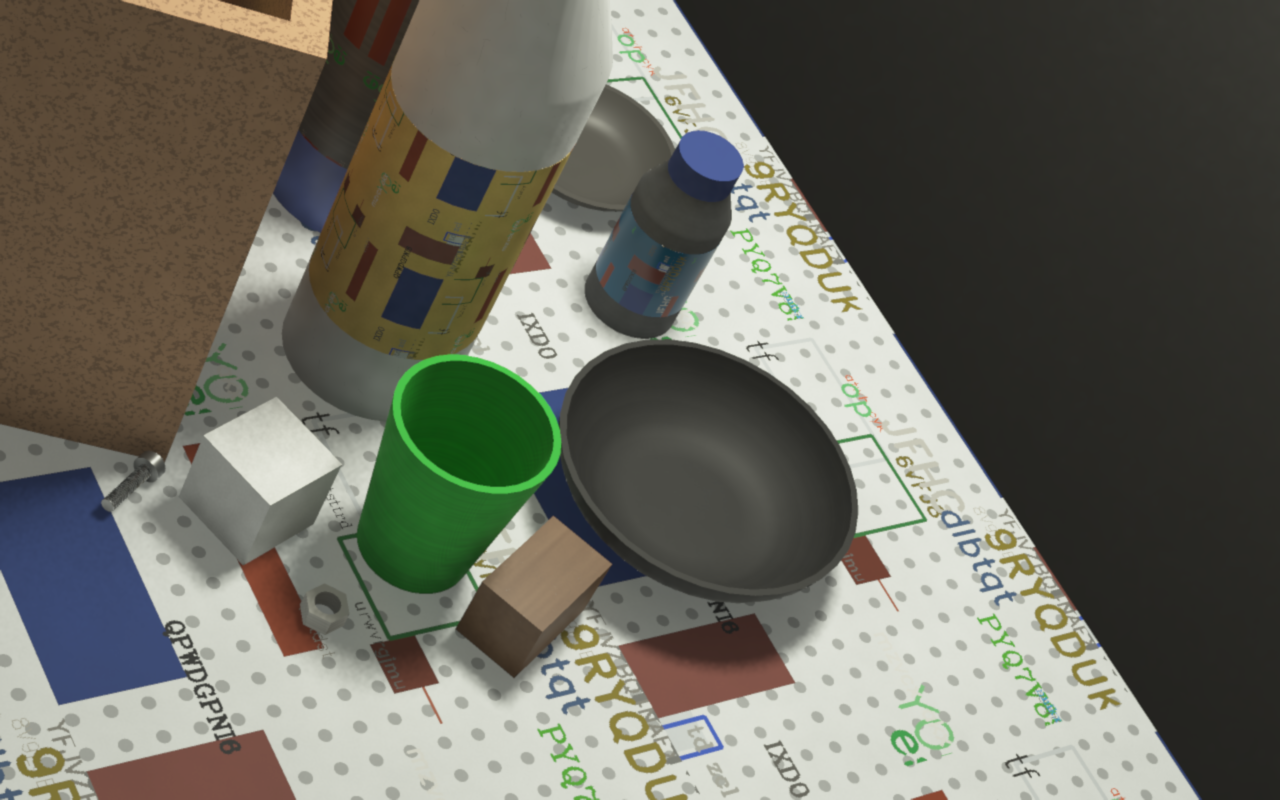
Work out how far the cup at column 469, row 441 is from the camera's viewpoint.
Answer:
40.8 in.
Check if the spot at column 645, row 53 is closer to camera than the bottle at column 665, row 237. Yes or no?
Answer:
No.
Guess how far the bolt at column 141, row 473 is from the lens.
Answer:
39.6 in.
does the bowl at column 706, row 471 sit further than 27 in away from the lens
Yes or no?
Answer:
Yes.
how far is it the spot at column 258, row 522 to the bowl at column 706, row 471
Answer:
8.7 in.
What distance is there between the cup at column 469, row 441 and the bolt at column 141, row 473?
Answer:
5.0 in.
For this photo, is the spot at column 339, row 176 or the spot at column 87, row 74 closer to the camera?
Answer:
The spot at column 87, row 74.
